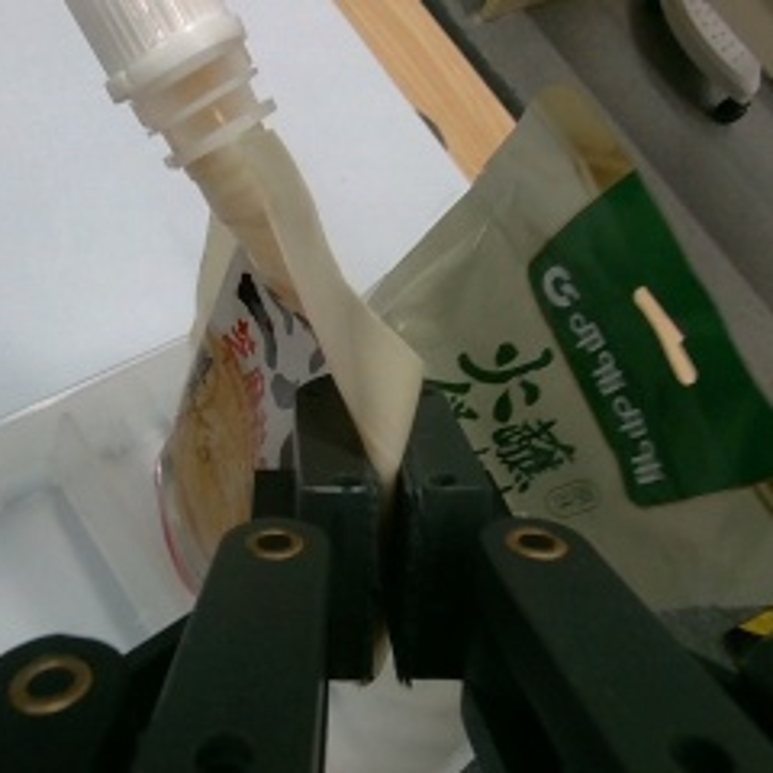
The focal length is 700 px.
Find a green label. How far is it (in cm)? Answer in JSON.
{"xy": [697, 436], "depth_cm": 16.0}
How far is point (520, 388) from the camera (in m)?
0.203
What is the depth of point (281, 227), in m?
0.091
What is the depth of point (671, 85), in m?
1.585
